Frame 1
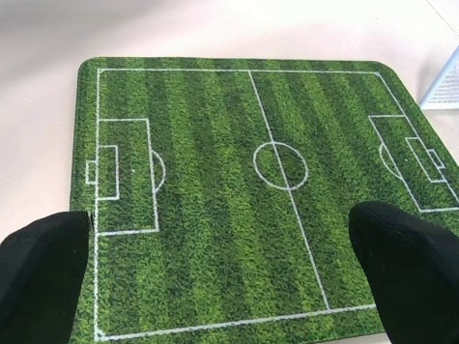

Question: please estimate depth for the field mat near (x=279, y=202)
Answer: 21.4 cm.

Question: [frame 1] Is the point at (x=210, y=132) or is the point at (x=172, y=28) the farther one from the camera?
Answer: The point at (x=172, y=28).

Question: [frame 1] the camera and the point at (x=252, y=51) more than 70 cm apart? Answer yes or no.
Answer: No.

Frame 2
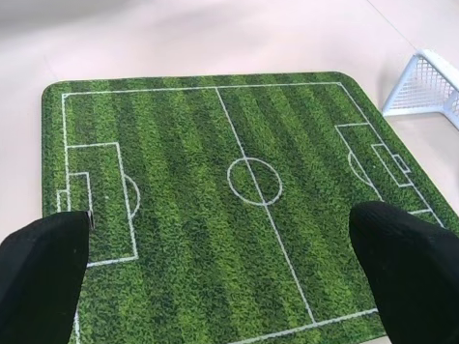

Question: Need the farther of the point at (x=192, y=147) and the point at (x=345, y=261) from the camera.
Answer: The point at (x=192, y=147).

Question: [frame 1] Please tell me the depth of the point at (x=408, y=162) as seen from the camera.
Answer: 25.2 cm.

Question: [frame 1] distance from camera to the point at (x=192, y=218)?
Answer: 19.7 cm.

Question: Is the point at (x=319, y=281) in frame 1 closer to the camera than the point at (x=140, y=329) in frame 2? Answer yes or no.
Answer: No.

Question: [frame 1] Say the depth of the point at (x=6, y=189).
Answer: 19.1 cm.

